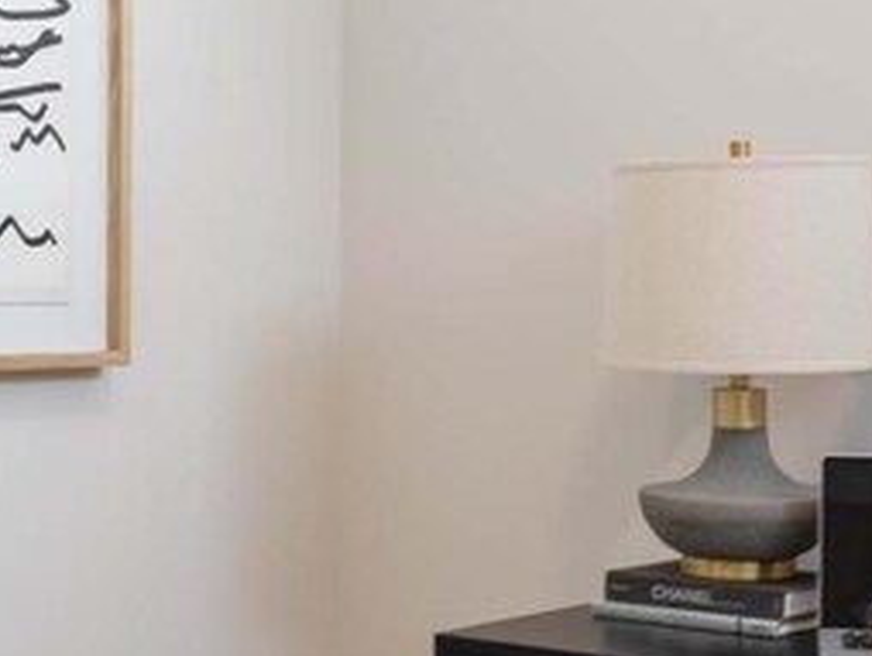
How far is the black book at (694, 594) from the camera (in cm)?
278.3
